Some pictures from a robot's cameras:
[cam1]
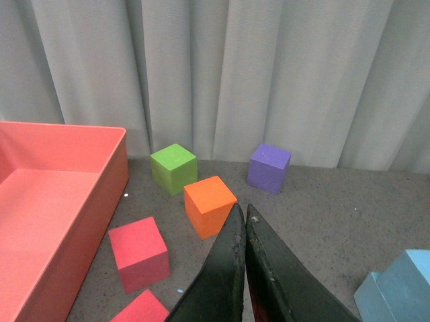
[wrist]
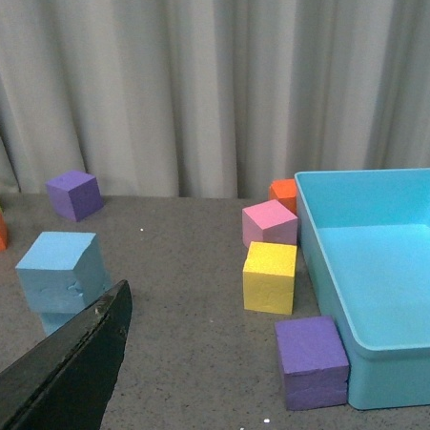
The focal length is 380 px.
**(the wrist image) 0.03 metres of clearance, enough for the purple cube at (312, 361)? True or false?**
False.

